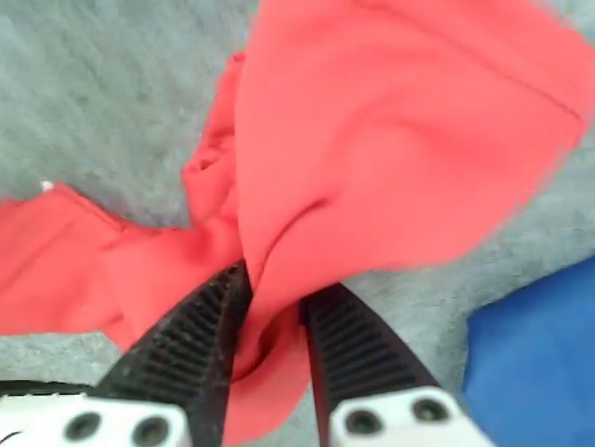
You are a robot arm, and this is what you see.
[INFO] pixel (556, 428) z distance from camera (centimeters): 19
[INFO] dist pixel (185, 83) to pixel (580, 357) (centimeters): 19
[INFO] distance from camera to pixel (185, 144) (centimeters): 17
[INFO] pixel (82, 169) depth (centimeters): 17
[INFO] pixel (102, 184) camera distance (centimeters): 18
